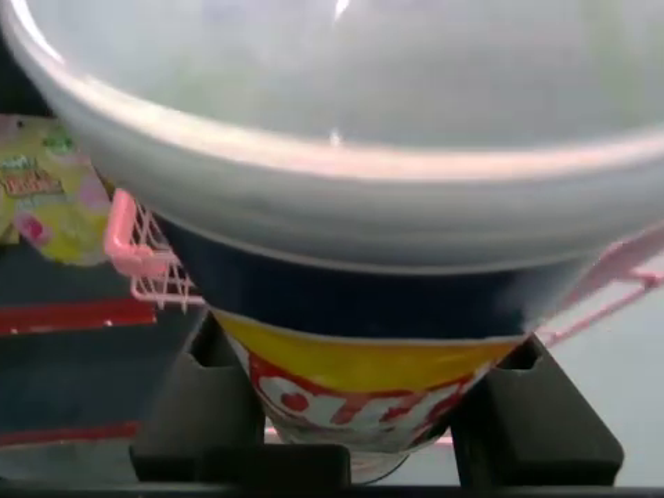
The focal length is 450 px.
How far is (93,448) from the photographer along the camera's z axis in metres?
0.91

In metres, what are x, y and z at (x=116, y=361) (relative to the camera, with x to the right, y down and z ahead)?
(-0.452, 0.237, 0.931)

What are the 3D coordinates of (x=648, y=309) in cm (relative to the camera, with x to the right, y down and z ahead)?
(84.1, 16.1, 124.8)

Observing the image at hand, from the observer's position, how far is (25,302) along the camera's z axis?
0.57m

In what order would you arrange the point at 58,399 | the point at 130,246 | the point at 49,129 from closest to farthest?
the point at 130,246
the point at 49,129
the point at 58,399

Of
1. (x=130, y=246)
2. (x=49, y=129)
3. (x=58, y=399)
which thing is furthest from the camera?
(x=58, y=399)

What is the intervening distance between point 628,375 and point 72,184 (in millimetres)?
1282

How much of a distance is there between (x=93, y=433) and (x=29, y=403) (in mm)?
149

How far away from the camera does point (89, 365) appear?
36.34 inches

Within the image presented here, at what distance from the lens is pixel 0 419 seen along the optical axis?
33.91 inches

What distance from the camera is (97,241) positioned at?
0.58 m

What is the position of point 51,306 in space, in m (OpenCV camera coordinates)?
(-0.366, 0.075, 0.575)

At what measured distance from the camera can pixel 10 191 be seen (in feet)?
1.72

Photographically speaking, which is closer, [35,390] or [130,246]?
[130,246]

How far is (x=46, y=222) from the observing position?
21.67 inches

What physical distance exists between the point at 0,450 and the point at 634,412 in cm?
140.4

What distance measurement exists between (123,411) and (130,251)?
65.4cm

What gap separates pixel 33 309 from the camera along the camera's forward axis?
573 mm

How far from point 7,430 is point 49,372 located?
0.12 meters

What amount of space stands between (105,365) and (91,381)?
3.8 centimetres

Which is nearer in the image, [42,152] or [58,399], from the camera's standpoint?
[42,152]

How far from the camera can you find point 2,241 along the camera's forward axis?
0.61 meters

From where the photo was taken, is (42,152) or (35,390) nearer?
(42,152)
